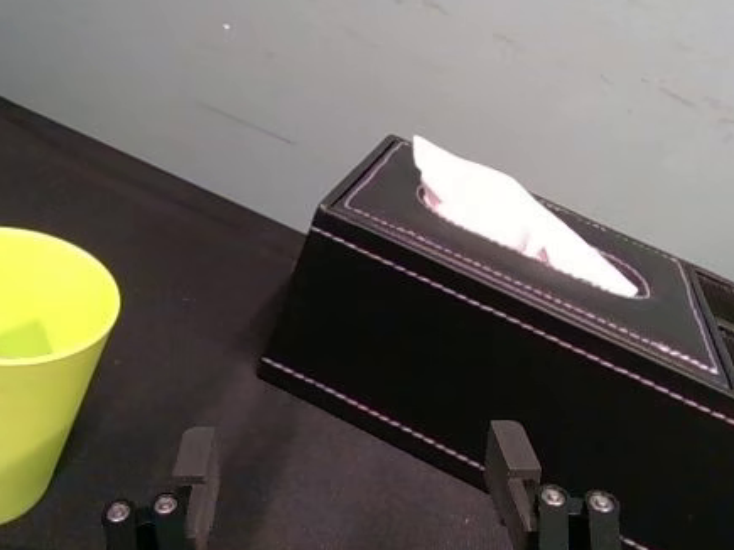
Okay, pixel 71,10 versus the black leather tissue box at pixel 555,348: which one's closer to the camera? The black leather tissue box at pixel 555,348
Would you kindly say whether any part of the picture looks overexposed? Yes, the white tissue looks overexposed.
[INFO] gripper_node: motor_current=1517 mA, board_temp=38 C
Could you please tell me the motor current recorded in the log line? 1517 mA
Distance of pixel 426,172 relative to pixel 377,532? I need it in centimeters. 15.6 centimetres
Is it pixel 377,532 or pixel 400,452 that's closer to the camera? Pixel 377,532
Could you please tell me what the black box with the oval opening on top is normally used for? It is normally used to hold tissues and dispense them one at a time.
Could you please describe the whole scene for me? A black tissue box with light stitching sits on a dark surface against a plain grey wall, with a white tissue poking out of its top. A bright yellow-green cup-like container is partly visible on the left. Two dark gripper fingers show at the bottom edge.
